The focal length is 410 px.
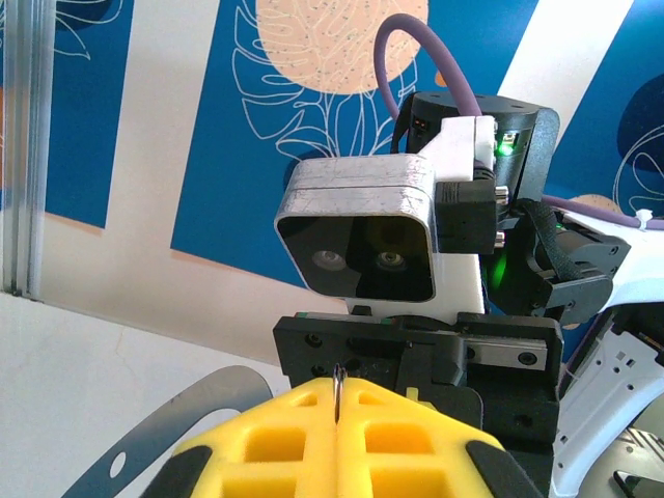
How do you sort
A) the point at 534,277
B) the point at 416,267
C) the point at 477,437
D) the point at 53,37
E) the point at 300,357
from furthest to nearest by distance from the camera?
the point at 53,37 → the point at 534,277 → the point at 300,357 → the point at 416,267 → the point at 477,437

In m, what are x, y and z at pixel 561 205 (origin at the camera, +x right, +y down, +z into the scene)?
(0.169, -0.031, 0.300)

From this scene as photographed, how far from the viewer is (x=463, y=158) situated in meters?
0.112

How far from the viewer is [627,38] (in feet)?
1.883

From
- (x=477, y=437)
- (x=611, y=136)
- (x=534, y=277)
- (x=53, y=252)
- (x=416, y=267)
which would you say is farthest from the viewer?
(x=53, y=252)

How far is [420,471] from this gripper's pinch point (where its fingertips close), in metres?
0.037

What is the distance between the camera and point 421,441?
0.231 feet

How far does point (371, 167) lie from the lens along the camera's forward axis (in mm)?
107

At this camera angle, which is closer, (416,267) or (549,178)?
(416,267)

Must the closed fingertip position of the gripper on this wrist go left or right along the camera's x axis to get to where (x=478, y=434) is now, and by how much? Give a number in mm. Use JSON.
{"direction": "right", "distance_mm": 22}

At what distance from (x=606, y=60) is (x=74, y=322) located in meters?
0.898

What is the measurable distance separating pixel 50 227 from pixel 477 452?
79.3 cm

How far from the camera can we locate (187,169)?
642 millimetres

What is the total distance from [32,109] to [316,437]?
71.8 cm

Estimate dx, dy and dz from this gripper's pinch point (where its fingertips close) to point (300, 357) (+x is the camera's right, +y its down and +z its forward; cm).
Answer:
(-1.4, 0.6, 6.1)

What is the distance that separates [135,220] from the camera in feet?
2.209

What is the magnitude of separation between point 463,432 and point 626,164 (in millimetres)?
745

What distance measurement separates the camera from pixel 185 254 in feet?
2.287

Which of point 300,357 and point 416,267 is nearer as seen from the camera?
point 416,267

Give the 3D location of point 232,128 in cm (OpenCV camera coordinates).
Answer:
(-15.1, -18.2, 61.8)

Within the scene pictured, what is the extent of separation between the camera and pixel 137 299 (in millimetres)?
729

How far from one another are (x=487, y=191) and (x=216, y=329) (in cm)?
71.8

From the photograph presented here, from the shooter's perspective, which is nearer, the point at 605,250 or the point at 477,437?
the point at 477,437

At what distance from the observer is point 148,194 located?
2.154 feet

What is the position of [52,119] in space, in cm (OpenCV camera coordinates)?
(-42.4, -19.5, 61.1)

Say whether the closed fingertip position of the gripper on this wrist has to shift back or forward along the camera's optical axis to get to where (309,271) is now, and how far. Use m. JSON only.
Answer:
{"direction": "forward", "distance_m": 0.031}

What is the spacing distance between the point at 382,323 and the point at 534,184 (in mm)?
128
